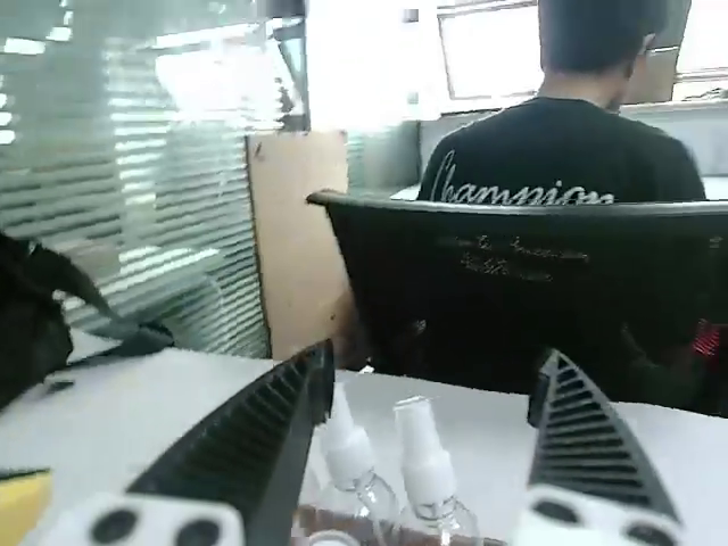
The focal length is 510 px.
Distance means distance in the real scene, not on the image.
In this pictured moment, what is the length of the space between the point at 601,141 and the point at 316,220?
83.1 cm

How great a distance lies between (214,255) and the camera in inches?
44.63

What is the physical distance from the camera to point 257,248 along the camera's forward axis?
1167mm

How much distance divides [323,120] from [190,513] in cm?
148.8

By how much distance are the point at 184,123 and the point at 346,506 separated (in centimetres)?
100.0

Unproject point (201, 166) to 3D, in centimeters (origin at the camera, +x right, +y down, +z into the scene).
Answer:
(-37.3, -23.1, 110.8)

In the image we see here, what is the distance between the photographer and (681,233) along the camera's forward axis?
18.75 inches

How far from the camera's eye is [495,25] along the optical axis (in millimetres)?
1973

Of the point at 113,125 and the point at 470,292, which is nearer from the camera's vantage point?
the point at 470,292

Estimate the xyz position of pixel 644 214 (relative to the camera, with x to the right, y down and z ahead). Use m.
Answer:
(0.251, -0.055, 0.479)

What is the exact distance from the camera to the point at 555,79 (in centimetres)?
73.8

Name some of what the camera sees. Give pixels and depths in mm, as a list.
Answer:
- dark chair (512, 296): 591 mm

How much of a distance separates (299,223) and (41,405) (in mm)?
806

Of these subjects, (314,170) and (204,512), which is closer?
(204,512)

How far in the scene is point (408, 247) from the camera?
2.021 ft

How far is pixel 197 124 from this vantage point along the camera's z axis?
1095 mm

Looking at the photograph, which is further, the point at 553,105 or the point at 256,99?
the point at 256,99

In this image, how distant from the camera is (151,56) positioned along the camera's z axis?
99.4 centimetres
